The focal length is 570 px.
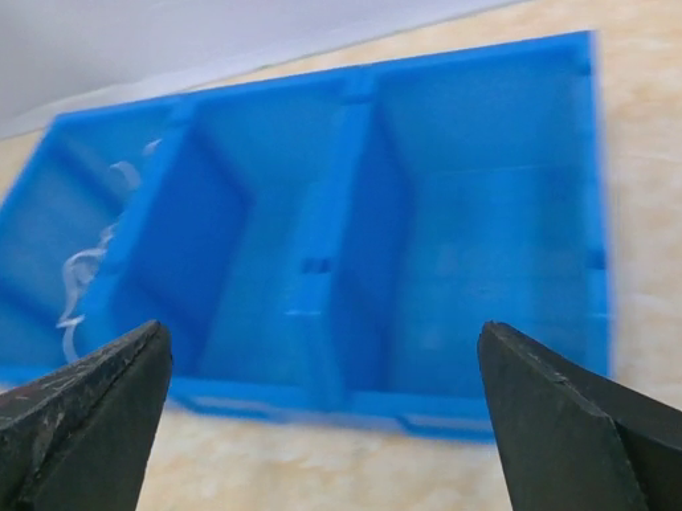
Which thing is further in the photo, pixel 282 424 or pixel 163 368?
pixel 282 424

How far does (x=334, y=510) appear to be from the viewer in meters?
0.356

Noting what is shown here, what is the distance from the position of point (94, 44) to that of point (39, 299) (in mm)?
354

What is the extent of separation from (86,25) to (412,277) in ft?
1.676

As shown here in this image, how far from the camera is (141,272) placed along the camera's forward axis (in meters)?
0.394

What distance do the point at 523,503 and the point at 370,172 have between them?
11.25 inches

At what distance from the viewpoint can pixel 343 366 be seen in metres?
0.328

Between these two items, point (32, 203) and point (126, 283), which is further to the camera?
point (32, 203)

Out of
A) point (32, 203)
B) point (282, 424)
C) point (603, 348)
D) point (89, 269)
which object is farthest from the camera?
point (89, 269)

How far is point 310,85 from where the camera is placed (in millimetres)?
423

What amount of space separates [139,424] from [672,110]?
45.8cm

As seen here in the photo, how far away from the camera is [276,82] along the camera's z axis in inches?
17.11

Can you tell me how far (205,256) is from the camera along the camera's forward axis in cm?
46.2

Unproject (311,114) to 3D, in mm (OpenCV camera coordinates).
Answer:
(-23, -110, 445)

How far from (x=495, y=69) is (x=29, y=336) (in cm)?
42.6

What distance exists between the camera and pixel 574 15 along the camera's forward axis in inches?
21.11

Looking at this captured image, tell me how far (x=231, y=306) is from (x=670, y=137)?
365mm

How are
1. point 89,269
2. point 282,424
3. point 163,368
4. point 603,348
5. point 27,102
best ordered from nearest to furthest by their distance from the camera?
1. point 163,368
2. point 603,348
3. point 282,424
4. point 89,269
5. point 27,102

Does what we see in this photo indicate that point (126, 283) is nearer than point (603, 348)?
No

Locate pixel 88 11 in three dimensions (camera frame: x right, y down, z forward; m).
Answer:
(-0.289, -0.279, 0.648)

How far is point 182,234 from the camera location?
437 mm

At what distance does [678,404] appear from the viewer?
32.4cm

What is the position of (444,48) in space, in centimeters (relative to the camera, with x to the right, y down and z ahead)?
(10.4, -20.8, 57.3)
